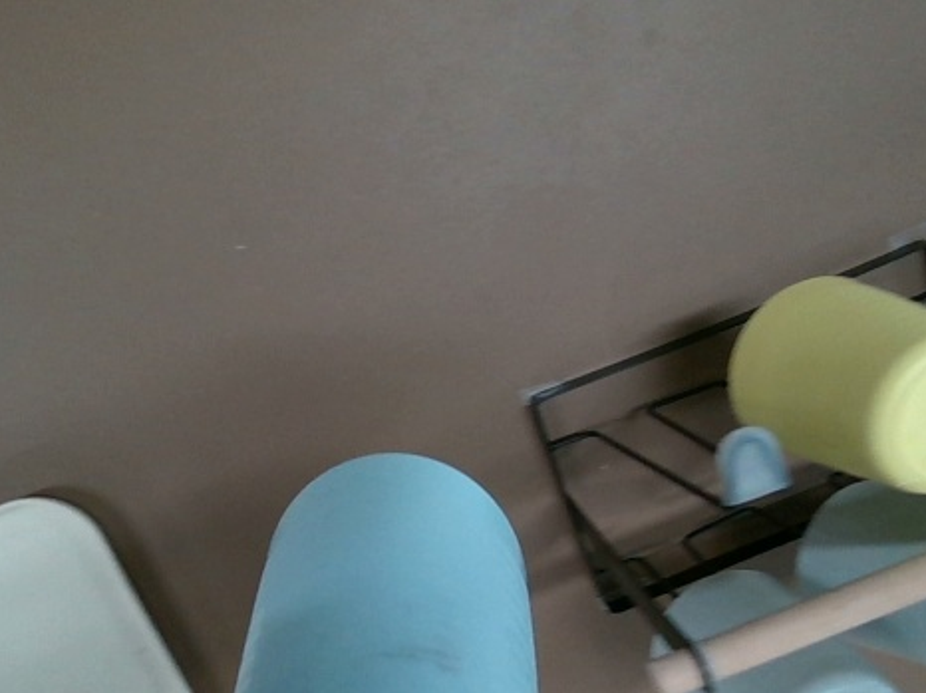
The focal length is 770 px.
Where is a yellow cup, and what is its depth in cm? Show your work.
Pixel: (869, 382)
Edge pixels: (849, 471), (909, 301)
Size in pixels = √((909 - 849)² + (471 - 301)²) = 180 px
Actual size ≈ 6.4 cm
Distance from the camera = focal length × actual size / size in pixels = 770 × 6.4 / 180 = 27.4 cm
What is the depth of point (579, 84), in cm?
36.5
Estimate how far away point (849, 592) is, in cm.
25.1
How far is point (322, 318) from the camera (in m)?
0.381
